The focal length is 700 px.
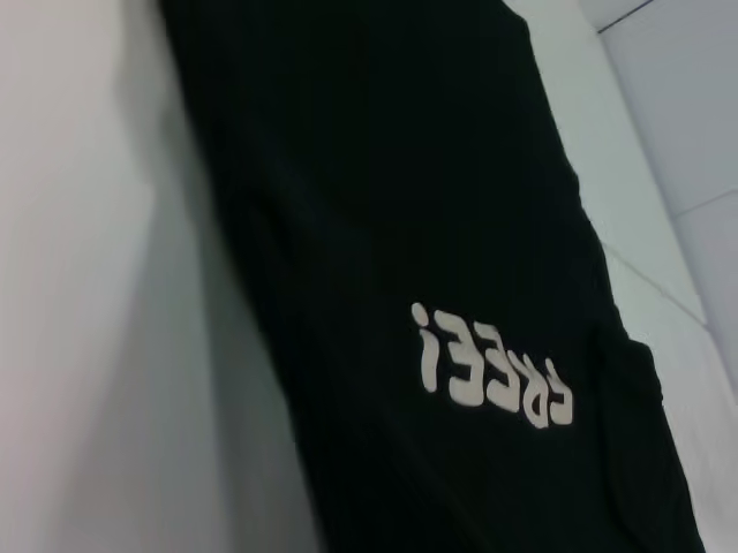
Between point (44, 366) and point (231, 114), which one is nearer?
point (44, 366)

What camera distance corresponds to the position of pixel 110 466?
0.666 feet

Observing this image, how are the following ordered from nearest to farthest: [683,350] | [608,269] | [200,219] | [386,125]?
[200,219]
[386,125]
[608,269]
[683,350]

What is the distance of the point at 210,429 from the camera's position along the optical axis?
236 millimetres

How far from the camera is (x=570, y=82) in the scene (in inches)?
35.65

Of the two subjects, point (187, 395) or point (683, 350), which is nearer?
point (187, 395)

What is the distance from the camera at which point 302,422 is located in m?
0.268

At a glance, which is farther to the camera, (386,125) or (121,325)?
(386,125)

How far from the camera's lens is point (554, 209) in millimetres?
626

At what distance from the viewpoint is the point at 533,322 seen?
0.490 meters

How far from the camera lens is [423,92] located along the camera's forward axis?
1.625 feet

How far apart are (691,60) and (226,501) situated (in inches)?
44.49

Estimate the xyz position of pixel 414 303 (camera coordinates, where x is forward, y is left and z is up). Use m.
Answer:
(0.373, -0.028, -0.012)

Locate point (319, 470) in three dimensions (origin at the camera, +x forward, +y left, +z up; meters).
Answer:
(0.265, 0.015, -0.072)

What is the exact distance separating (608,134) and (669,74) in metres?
0.265

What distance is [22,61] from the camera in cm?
23.5

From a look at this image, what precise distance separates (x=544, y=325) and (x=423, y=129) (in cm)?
16.4

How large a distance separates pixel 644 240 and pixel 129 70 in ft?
2.465

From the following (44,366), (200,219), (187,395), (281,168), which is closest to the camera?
(44,366)

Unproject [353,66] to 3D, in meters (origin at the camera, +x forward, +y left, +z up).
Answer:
(0.423, 0.005, 0.129)

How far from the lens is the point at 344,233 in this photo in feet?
1.120

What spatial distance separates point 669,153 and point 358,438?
0.985 meters

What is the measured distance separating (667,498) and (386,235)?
331 mm
